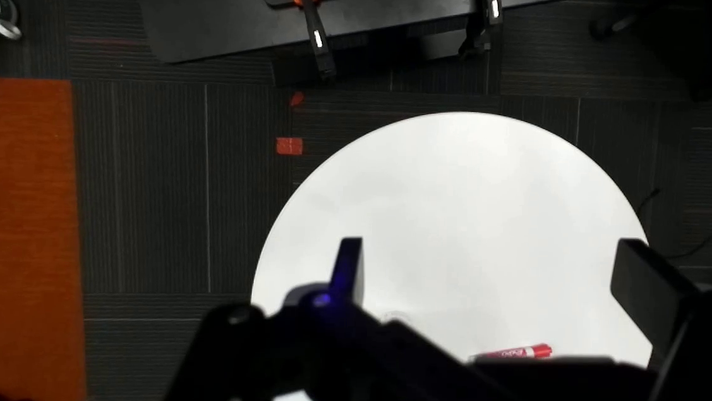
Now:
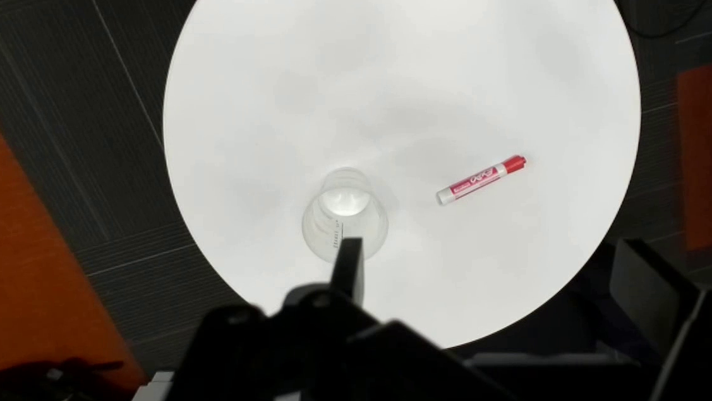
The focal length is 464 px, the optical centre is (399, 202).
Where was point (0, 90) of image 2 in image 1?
[94, 136]
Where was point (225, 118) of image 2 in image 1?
[319, 243]
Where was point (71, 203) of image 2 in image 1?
[104, 248]
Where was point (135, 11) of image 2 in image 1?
[235, 109]
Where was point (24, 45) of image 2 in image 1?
[133, 108]
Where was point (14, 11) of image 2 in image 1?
[138, 81]
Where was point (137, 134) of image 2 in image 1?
[191, 206]
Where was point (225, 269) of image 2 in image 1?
hidden
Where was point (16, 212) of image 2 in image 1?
[51, 241]
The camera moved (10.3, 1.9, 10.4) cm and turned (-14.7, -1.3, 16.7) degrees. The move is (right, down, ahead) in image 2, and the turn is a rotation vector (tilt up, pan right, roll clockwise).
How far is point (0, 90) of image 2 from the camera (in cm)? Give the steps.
Same point in image 1: (94, 136)
Lens distortion: small
Corrected for the turn = (94, 136) rotated by (14.7, 1.3, -16.7) degrees = (72, 106)
Shift in x = 72 - 0 = 72 px
Pixels from centre = 72 - 399 = -327 px
Depth = (focal length * move right - pixels from centre * move ahead) / shift = (464 * 10.3 - (-327) * 10.4) / 72 = (4779.2 - (-3400.8)) / 72 = 8180 / 72 = 113.6 cm
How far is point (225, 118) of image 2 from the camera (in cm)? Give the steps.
Same point in image 1: (319, 243)
Lens distortion: small
Corrected for the turn = (319, 243) rotated by (14.7, 1.3, -16.7) degrees = (327, 145)
Shift in x = 327 - 225 = 102 px
Pixels from centre = 327 - 399 = -72 px
Depth = (focal length * move right - pixels from centre * move ahead) / shift = (464 * 10.3 - (-72) * 10.4) / 102 = (4779.2 - (-748.8)) / 102 = 5528 / 102 = 54.2 cm
